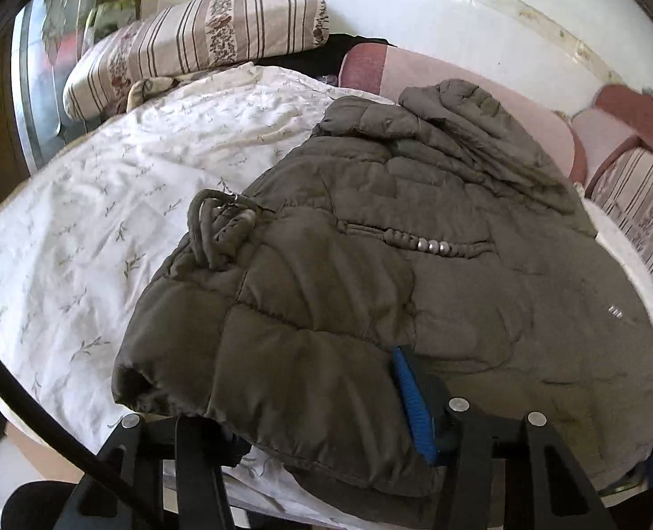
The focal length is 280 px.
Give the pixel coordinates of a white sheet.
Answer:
[89,232]

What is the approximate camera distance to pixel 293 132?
37.1cm

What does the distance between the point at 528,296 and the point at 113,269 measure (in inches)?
11.76

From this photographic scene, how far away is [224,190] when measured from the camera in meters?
0.230

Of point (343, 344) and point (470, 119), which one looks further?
point (470, 119)

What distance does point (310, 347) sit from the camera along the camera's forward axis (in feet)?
0.300

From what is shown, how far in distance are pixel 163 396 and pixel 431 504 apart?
0.104 metres

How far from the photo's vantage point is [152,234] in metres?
0.181

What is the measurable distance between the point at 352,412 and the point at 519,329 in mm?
130

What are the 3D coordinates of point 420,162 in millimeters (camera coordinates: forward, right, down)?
(284, 105, -117)

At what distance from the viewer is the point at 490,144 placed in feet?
0.889

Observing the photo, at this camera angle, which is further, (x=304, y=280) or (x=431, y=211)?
(x=431, y=211)

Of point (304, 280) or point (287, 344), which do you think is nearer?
point (287, 344)

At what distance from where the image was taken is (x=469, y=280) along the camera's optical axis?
163 millimetres

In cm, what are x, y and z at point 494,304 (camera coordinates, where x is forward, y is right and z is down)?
(15.0, 10.6, 2.4)

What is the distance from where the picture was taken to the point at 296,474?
0.075 metres

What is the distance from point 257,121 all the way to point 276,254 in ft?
1.215

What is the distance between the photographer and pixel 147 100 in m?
0.480
